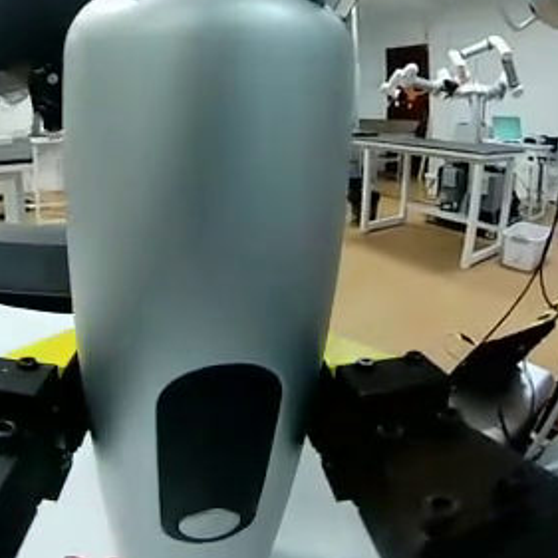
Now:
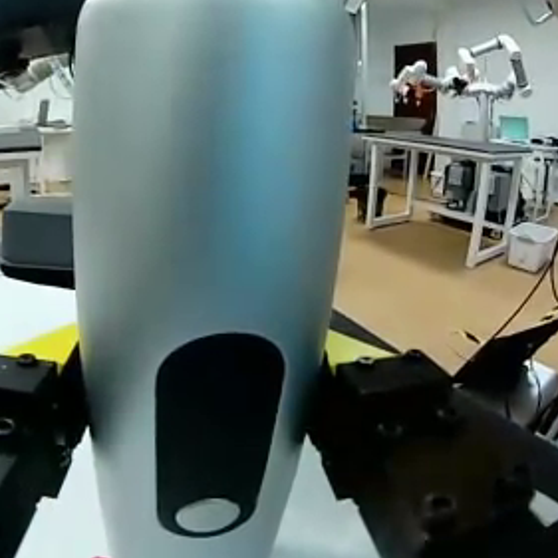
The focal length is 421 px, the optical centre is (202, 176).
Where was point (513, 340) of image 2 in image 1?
[505, 343]
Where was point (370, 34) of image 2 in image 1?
[361, 38]
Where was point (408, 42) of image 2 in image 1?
[399, 45]
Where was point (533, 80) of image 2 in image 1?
[523, 80]
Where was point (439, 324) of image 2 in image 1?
[434, 326]
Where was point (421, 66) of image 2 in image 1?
[413, 69]
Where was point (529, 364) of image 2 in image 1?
[522, 365]
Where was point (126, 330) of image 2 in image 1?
moved
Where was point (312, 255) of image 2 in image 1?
moved
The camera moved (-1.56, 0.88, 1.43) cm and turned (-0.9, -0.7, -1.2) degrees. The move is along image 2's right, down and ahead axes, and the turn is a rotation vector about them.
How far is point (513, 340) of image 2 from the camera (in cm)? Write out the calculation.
Match in image 1: (505, 343)
Lens distortion: too large to triangulate
Depth ≈ 68.2 cm
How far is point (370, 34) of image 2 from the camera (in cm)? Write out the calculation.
Match in image 1: (361, 38)
Lens distortion: too large to triangulate
Depth ≈ 516.9 cm
